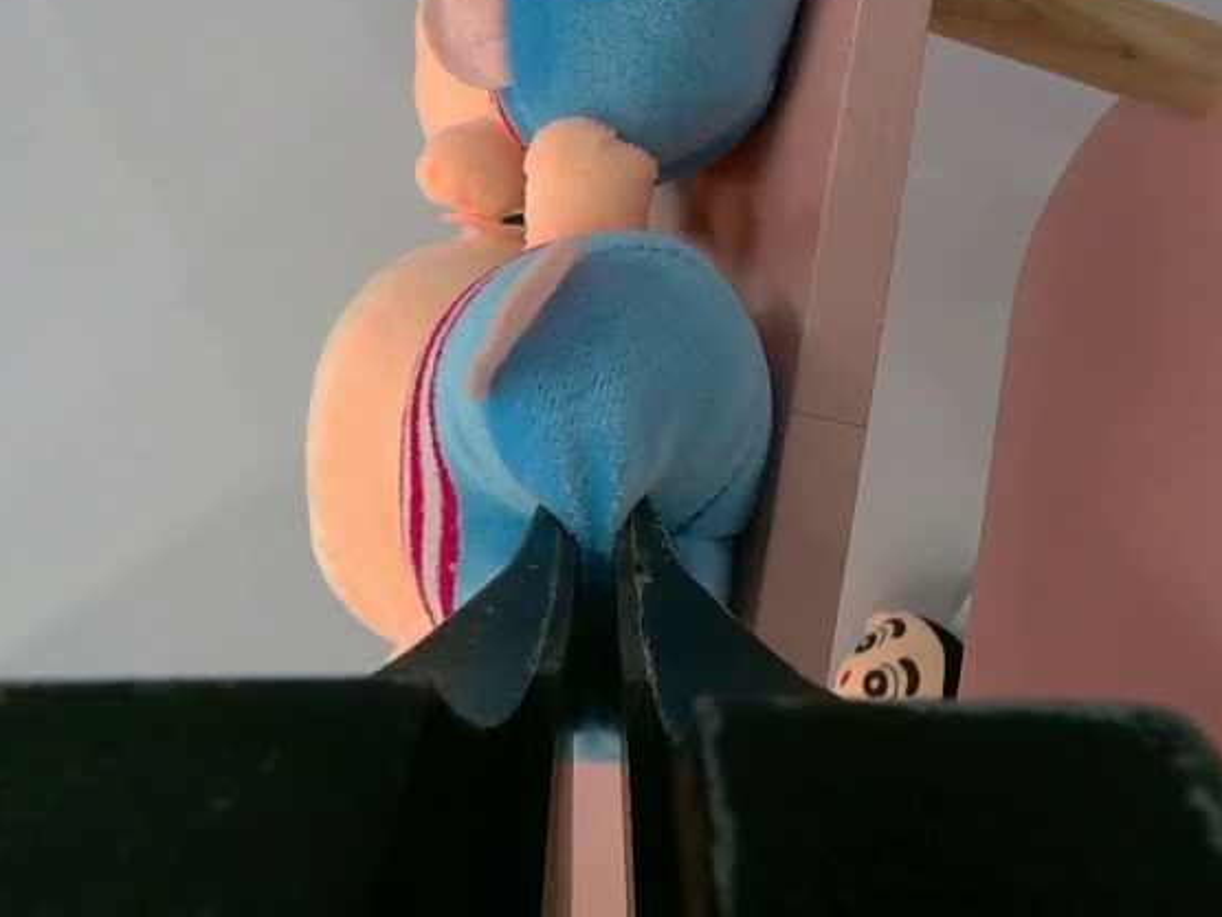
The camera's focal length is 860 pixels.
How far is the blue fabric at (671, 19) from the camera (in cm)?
19.1
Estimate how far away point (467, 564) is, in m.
0.15
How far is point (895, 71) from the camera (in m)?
0.17
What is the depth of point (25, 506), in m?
0.60
